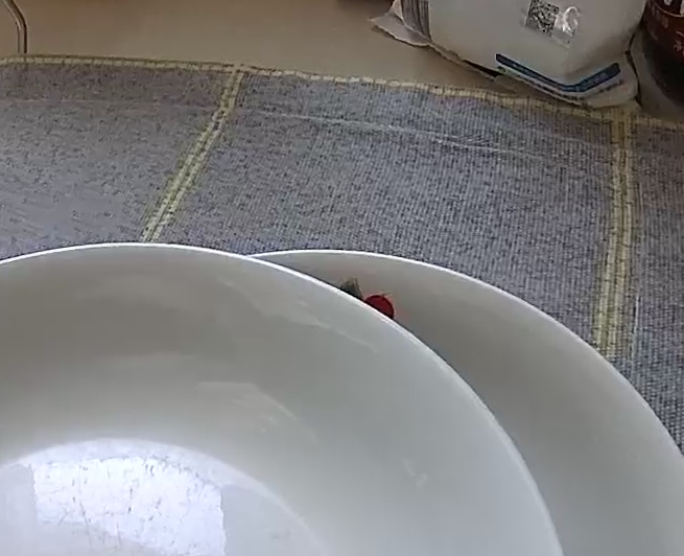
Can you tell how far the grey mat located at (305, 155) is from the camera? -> 26.3 cm
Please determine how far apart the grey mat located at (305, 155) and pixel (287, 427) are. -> 13.7 cm
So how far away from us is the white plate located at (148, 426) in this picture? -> 15.0 cm
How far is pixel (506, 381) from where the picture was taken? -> 16.0 cm
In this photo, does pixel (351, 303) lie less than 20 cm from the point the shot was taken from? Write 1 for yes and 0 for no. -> 1
